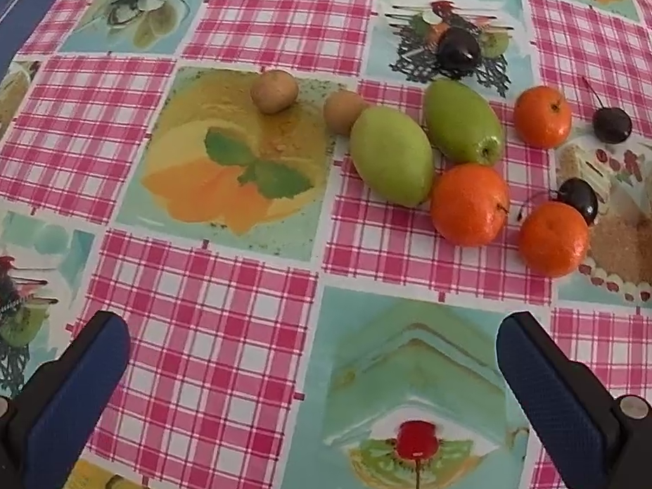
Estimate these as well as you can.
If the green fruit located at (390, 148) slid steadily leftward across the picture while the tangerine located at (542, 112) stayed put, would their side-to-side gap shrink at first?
no
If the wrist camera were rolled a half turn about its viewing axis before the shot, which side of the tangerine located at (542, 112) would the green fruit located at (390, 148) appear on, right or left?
right
